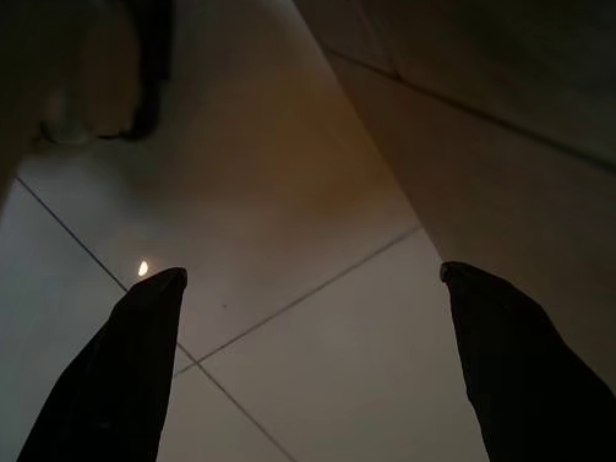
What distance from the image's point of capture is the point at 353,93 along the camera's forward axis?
1.587 feet

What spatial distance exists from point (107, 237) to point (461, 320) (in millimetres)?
584

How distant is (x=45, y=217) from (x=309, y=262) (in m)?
0.344

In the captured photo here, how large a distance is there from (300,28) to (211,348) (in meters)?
0.457

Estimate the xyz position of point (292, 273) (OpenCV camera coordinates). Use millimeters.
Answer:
(-22, 58, 680)

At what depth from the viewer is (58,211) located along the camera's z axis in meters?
0.593

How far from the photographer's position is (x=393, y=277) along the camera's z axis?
700 mm

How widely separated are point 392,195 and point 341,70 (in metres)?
0.230

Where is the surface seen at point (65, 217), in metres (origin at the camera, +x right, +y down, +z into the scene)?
(-0.304, -0.017, 0.598)

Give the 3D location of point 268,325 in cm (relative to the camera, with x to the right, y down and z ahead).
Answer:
(-5.7, 13.4, 71.3)

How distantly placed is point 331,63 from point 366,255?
28.3 centimetres

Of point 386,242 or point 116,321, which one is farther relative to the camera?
point 386,242

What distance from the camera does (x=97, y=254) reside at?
0.627 m

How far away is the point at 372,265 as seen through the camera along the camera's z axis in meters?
0.689

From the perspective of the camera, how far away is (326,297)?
0.704 metres

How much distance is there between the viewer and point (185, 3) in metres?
0.513

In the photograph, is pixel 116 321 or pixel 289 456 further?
pixel 289 456

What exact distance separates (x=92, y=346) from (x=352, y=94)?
454mm

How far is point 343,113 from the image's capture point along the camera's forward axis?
58.5 centimetres

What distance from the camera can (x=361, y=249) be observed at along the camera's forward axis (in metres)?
0.674
